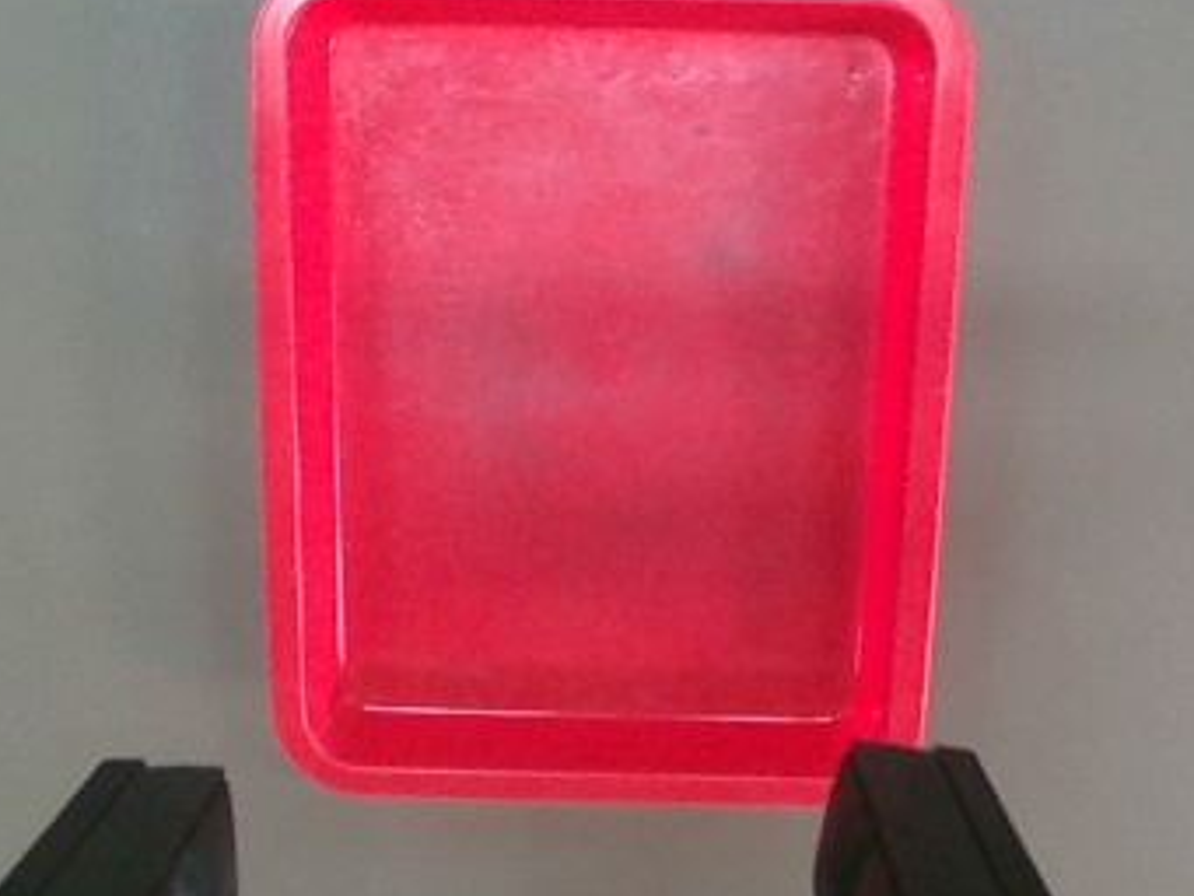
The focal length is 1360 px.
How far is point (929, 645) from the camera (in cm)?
54.4
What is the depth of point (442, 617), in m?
0.569
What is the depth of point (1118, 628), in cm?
56.7
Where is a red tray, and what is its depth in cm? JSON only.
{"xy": [611, 222], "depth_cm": 53.5}
